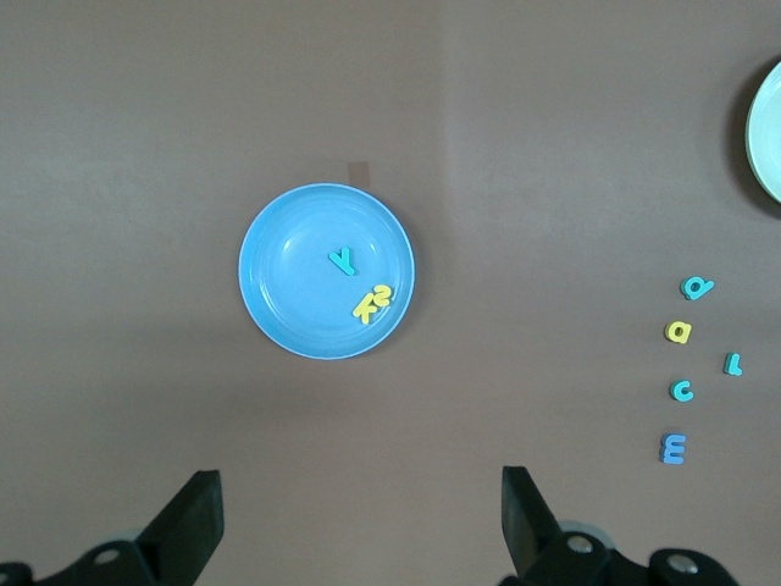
- the blue plate at pixel x=275, y=305 height off gripper centerline, wrist view: 1.9 cm up
- the blue plate at pixel x=275, y=305 left or right of hand: left
- the blue plate at pixel x=275, y=305 z distance from camera: 55.2 cm
